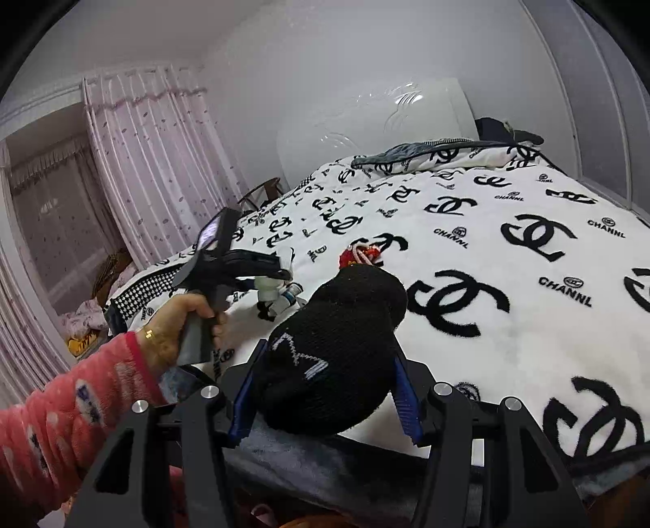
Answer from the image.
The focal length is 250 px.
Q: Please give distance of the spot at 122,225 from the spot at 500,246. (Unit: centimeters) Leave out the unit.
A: 204.5
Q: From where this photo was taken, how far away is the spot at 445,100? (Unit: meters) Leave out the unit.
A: 1.414
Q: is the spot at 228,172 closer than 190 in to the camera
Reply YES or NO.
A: YES
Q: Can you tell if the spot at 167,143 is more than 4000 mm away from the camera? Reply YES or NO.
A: NO
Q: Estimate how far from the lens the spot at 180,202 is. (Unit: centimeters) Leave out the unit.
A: 183.2
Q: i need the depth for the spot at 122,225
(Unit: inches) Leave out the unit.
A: 52.0
